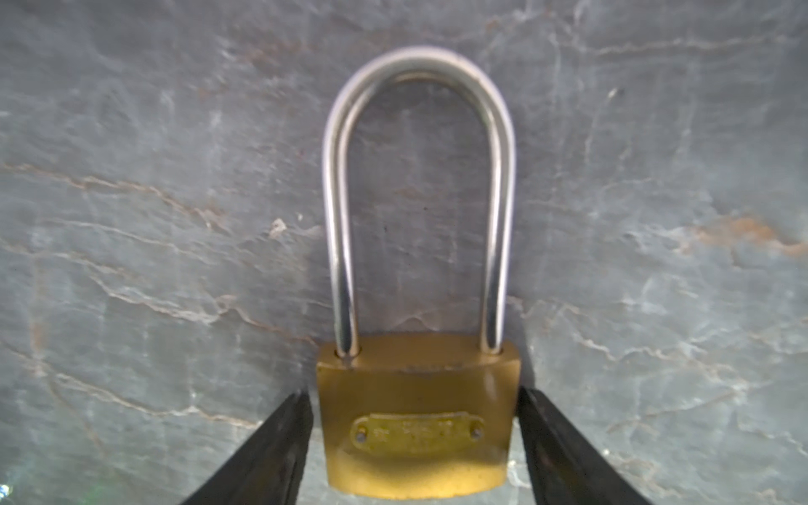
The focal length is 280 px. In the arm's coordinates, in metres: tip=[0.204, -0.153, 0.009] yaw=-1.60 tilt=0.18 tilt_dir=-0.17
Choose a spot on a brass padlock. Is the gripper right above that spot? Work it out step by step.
Brass padlock: pixel (419, 393)
Spot straight below the gripper: (406, 413)
Error right in the picture ≈ 0.004 m
Error up in the picture ≈ 0.016 m
Picture right, in the arm's axes = (cos(yaw), sin(yaw)) = (cos(-1.60), sin(-1.60)) = (-0.029, -1.000)
Picture up, in the arm's axes = (-sin(yaw), cos(yaw)) = (1.000, -0.029)
Move = error right × picture right + error up × picture up = 0.004 × (-0.029, -1.000) + 0.016 × (1.000, -0.029) = (0.016, -0.004) m
Target = tip + move = (0.204, -0.153) + (0.016, -0.004) = (0.220, -0.157) m
Distance to move = √(0.016² + (-0.004)²) = 0.016 m
Lined up (within 0.02 m)? 0.016 < 0.02, so yes
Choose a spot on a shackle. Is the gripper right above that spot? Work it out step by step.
Shackle: pixel (419, 62)
Spot straight below the gripper: (406, 413)
Error right in the picture ≈ 0.003 m
Error up in the picture ≈ 0.096 m
Picture right, in the arm's axes = (cos(yaw), sin(yaw)) = (cos(-1.60), sin(-1.60)) = (-0.029, -1.000)
Picture up, in the arm's axes = (-sin(yaw), cos(yaw)) = (1.000, -0.029)
Move = error right × picture right + error up × picture up = 0.003 × (-0.029, -1.000) + 0.096 × (1.000, -0.029) = (0.096, -0.006) m
Target = tip + move = (0.204, -0.153) + (0.096, -0.006) = (0.300, -0.159) m
Distance to move = √(0.096² + (-0.006)²) = 0.096 m
Lined up (within 0.02 m)? 0.096 ≥ 0.02, so no
